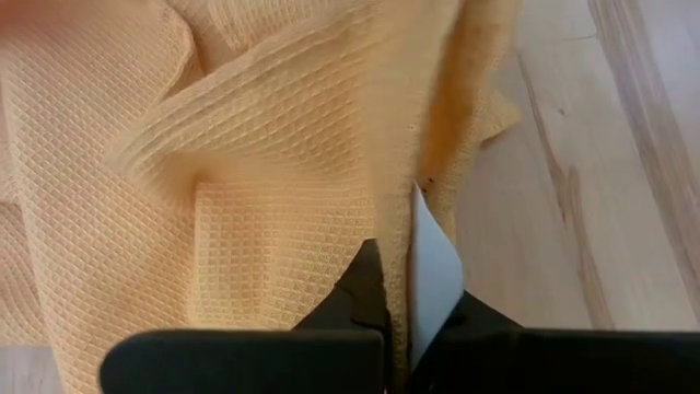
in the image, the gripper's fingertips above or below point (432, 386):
above
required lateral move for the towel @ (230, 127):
left
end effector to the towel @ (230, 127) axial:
2.6cm
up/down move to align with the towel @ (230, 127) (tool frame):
up 3.7cm
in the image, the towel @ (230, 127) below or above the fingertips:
above
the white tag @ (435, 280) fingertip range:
3.6cm
